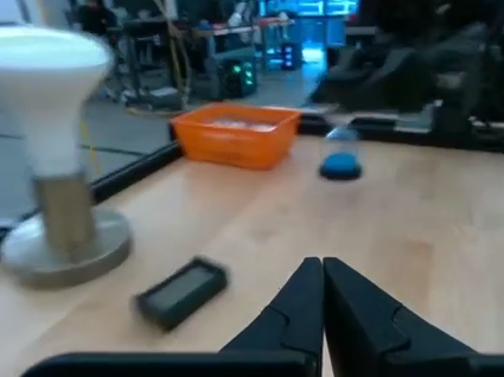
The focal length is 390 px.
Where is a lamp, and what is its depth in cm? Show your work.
Position in the image: (50, 152)
Edges: (18, 25), (90, 279)
Span in pixels = sqrt((90 - 18)**2 + (279 - 25)**2) = 264 px
True span ~ 18.3 cm
Distance = focal length * true span / span in pixels = 390 * 18.3 / 264 = 27.0 cm
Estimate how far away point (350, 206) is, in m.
0.41
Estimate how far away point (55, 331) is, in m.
0.25
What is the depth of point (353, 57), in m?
0.38
